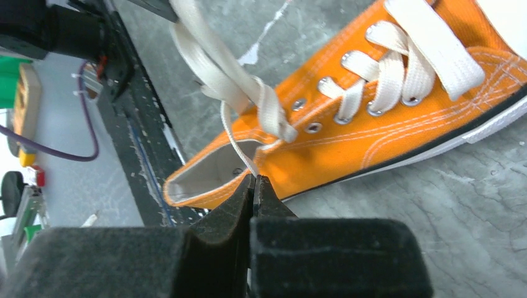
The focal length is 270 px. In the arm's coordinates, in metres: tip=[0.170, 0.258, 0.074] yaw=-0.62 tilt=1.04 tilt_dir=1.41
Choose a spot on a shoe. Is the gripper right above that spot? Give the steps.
Shoe: at (409, 89)
Where the gripper would land: (279, 178)
Offset right in the image ≈ 0.072 m
Offset up in the image ≈ 0.043 m
Image right, in the arm's axes = (cos(yaw), sin(yaw)) = (cos(-0.62), sin(-0.62)) = (0.814, -0.581)
Image up, in the arm's axes = (-sin(yaw), cos(yaw)) = (0.581, 0.814)
Move = offset right * image right + offset up * image up = 0.072 * (0.814, -0.581) + 0.043 * (0.581, 0.814) = (0.084, -0.007) m
New position = tip + move = (0.170, 0.258) + (0.084, -0.007) = (0.254, 0.251) m
Distance to move = sqrt(0.084^2 + (-0.007)^2) = 0.084 m
Lined up (within 0.02 m)? 0.084 >= 0.02, so no
